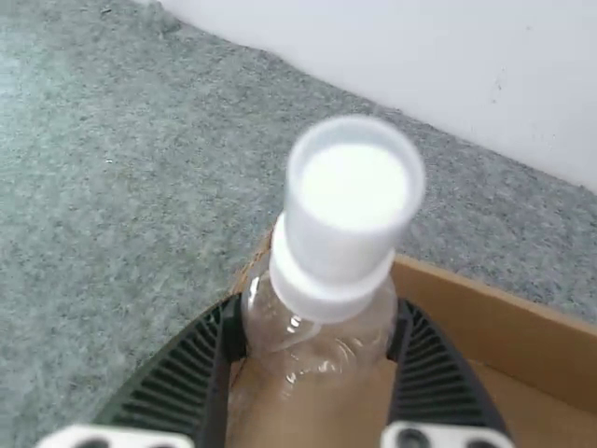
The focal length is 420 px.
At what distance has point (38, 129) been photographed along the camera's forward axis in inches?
10.87

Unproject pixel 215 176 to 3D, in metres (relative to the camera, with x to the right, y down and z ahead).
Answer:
(-0.057, -0.030, 0.265)

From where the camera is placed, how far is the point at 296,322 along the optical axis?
103 millimetres

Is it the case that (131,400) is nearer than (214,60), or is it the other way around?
(131,400)

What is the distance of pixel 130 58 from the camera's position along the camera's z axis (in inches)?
12.82

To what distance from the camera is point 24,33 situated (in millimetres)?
335

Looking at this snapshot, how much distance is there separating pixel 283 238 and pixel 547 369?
150 millimetres

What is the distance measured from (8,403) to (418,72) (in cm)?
27.4

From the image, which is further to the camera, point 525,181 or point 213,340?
point 525,181

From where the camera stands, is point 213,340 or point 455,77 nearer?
point 213,340

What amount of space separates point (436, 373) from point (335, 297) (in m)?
0.032

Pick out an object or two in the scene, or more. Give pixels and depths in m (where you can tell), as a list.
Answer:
- cardboard box (503, 317): 0.164 m
- clear bottle (321, 321)

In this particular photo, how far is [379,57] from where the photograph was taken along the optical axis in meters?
0.272

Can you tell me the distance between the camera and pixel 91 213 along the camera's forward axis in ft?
0.775

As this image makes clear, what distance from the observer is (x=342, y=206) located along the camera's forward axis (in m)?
0.064

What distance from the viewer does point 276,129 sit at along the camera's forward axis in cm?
28.4

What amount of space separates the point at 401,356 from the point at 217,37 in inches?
12.17

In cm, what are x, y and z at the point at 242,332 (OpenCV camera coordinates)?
(-1.8, 3.1, 12.0)
